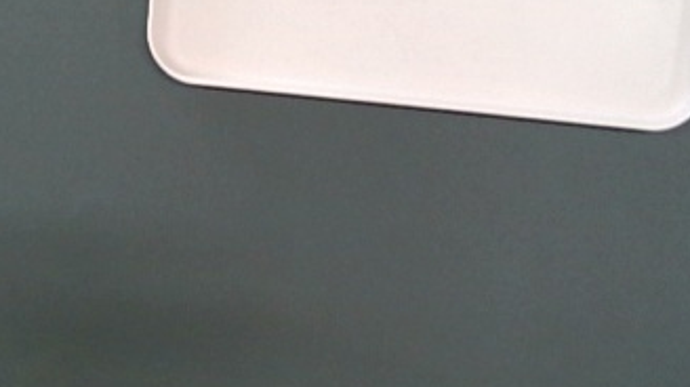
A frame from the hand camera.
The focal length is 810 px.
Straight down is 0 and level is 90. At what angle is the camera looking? 11 degrees.
